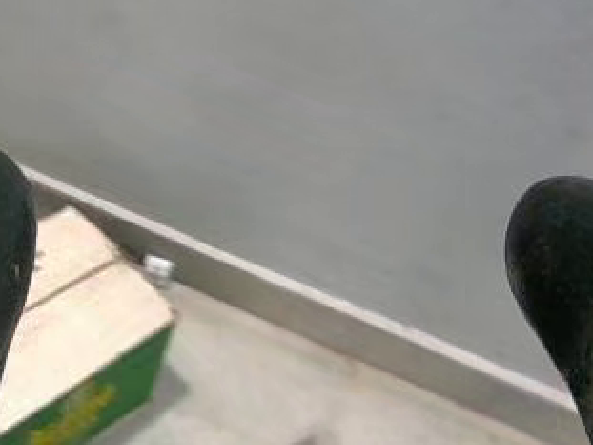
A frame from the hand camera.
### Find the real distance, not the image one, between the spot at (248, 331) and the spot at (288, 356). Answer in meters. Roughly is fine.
Best guess: 0.06 m.

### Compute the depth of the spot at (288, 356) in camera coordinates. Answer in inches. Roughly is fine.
Close to 40 in.

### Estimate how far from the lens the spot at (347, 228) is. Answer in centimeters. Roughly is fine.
It's 92 cm away.

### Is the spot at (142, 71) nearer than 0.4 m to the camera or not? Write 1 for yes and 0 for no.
0

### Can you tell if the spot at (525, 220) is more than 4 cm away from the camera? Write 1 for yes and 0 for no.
1

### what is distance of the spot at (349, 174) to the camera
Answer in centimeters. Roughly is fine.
About 87 cm.

